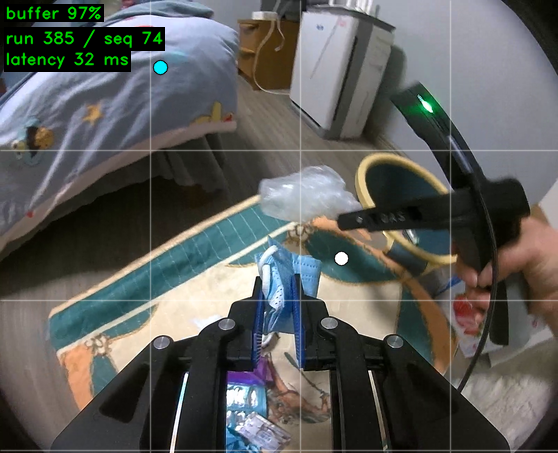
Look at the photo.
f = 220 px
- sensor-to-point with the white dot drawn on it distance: 28.1 cm.
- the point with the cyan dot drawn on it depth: 22.8 cm.
